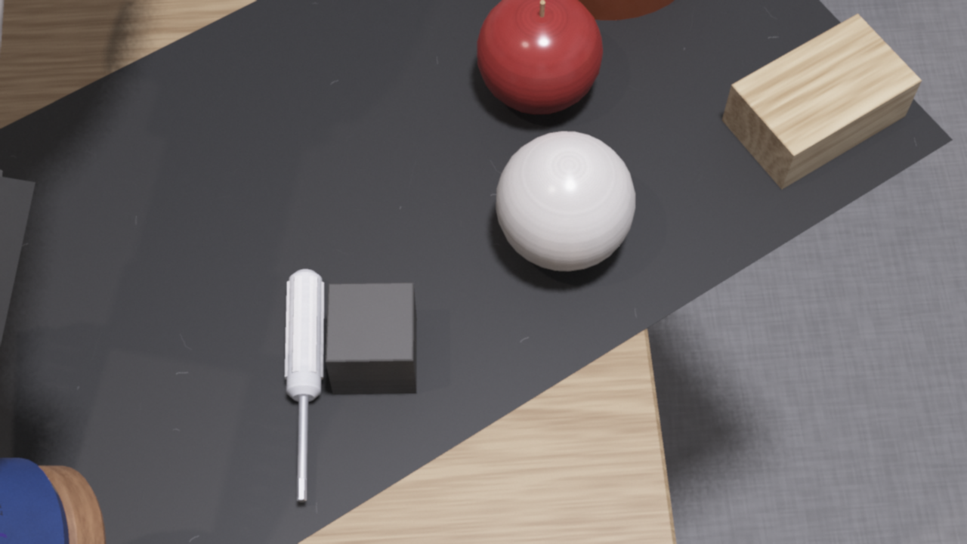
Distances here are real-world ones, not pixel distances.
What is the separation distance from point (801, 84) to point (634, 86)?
0.088 m

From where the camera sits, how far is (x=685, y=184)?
73.4 centimetres

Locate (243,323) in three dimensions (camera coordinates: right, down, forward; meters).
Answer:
(-0.116, 0.025, 0.697)

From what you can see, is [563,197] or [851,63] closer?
[563,197]

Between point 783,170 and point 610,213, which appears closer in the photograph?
point 610,213

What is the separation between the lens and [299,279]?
0.689 meters

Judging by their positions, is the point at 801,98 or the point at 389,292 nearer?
the point at 389,292

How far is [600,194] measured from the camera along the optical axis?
2.167 feet

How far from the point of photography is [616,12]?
776 millimetres

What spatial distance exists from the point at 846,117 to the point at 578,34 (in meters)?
0.139

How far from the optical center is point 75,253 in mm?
715

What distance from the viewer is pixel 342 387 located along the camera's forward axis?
0.671 m

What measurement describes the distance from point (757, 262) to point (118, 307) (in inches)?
33.43

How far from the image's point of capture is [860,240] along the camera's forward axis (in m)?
1.434

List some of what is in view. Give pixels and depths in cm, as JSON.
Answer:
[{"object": "ball", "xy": [565, 201], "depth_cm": 65.7}, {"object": "block", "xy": [372, 338], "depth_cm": 65.0}]

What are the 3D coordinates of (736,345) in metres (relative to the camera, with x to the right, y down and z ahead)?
(0.242, 0.071, 1.380)

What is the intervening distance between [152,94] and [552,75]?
0.214m

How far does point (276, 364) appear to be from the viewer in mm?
687
